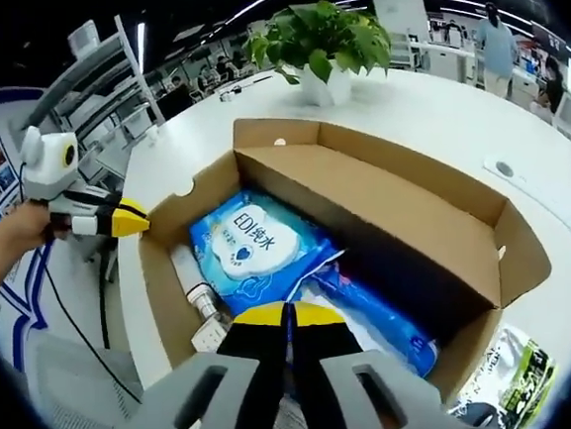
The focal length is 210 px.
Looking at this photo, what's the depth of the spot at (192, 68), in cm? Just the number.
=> 441.8
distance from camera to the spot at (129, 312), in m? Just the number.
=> 0.228
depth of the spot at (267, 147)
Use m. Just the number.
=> 0.269
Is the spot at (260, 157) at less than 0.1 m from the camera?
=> No
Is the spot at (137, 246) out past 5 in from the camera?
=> Yes
